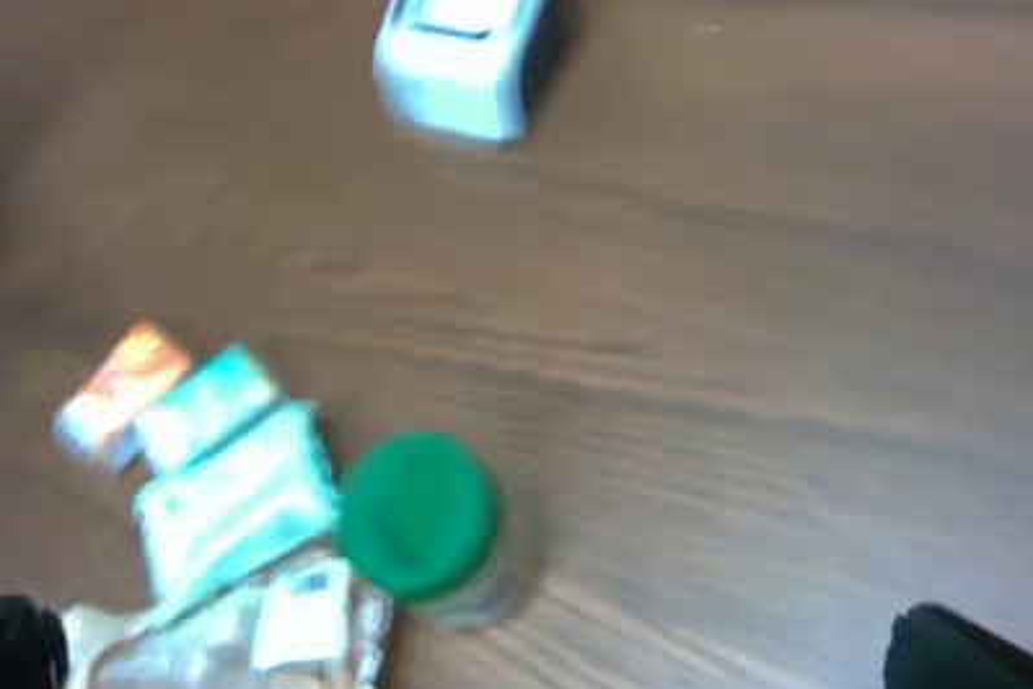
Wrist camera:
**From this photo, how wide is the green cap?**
A grasp on the green cap requires a jaw opening of about 6.5 cm.

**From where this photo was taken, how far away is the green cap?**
Looking through the camera, the green cap is about 33.6 cm away.

